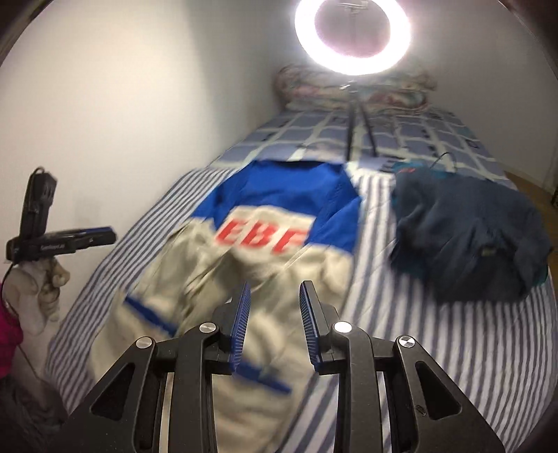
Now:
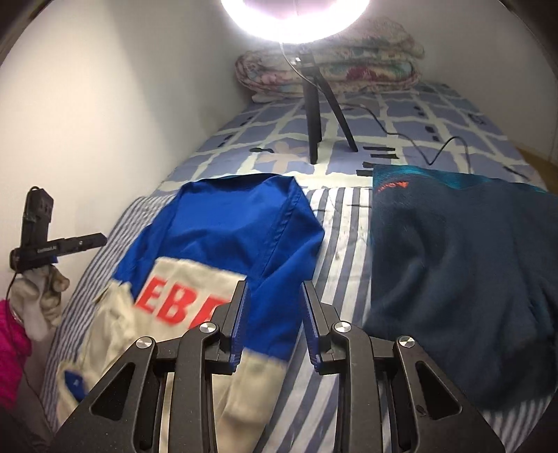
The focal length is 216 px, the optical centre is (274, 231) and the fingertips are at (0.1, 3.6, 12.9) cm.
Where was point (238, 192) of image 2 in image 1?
[299, 170]
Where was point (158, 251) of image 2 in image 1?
[235, 202]
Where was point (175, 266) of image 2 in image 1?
[255, 211]
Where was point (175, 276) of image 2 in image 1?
[256, 217]
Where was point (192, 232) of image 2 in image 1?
[268, 190]
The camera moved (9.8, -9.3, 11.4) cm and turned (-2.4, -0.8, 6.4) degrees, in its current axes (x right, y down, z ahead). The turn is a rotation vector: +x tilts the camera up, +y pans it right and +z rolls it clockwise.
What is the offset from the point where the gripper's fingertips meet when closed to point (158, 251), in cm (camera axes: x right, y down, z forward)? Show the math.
Match in image 1: (235, 202)
Lens distortion: too large to triangulate
Estimated depth ≈ 29.0 cm
Right of the camera ≈ -17.4 cm
Down from the camera ≈ 3.0 cm
Offset = (right, down, depth) - fingertips = (-17.4, 3.0, 29.0) - (0.1, 3.6, 12.9) = (-17.5, -0.6, 16.1) cm
Between the fingers? no
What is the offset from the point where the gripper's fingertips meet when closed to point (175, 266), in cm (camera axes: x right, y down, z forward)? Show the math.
Match in image 1: (255, 211)
Lens distortion: too large to triangulate
Estimated depth ≈ 26.0 cm
Right of the camera ≈ -12.9 cm
Down from the camera ≈ 4.5 cm
Offset = (right, down, depth) - fingertips = (-12.9, 4.5, 26.0) - (0.1, 3.6, 12.9) = (-13.0, 0.9, 13.1) cm
Between the fingers? no
